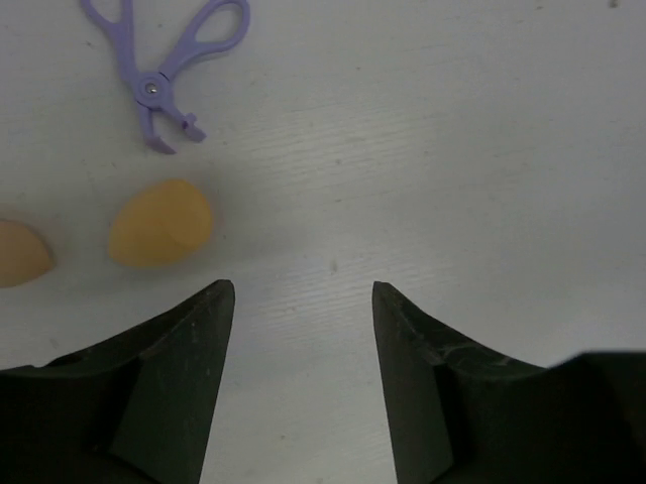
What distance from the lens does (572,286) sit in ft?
0.91

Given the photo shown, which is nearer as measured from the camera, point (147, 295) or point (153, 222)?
point (153, 222)

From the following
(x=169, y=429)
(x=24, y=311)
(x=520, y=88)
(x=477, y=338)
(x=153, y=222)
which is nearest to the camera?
(x=169, y=429)

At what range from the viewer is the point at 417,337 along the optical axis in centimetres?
9.1

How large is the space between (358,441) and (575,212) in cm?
21.6

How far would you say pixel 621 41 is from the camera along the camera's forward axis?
0.26m

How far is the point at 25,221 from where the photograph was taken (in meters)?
0.21

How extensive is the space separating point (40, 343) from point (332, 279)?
171mm

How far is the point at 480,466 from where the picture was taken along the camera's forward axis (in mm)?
58

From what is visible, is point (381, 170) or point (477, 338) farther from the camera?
point (477, 338)

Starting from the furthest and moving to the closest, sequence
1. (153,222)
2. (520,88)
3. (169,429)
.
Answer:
1. (520,88)
2. (153,222)
3. (169,429)

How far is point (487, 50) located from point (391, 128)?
77 mm

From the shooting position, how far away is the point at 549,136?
0.844 ft

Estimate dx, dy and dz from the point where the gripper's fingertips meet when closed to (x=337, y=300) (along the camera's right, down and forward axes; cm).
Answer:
(1.9, 1.8, 10.0)

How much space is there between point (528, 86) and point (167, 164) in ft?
0.74

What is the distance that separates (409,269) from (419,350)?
0.17 m

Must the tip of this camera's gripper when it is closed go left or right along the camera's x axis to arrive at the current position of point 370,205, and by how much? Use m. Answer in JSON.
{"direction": "right", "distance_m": 0.039}

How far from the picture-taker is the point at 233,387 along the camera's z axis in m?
0.25

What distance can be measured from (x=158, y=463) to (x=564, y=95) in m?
0.30

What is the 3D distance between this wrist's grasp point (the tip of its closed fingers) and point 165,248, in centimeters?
8.4

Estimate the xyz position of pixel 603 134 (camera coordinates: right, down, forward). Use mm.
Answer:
(194, -75, 264)

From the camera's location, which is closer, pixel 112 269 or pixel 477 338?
pixel 112 269

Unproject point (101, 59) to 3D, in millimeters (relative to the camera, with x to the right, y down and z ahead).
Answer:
(-112, -97, 204)

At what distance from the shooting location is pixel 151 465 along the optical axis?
0.08m

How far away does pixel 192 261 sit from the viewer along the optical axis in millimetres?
229

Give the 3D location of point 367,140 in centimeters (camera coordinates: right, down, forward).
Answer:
(3.1, -6.3, 23.6)

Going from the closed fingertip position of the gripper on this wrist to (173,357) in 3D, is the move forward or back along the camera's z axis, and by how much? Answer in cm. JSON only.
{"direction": "back", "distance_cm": 6.0}
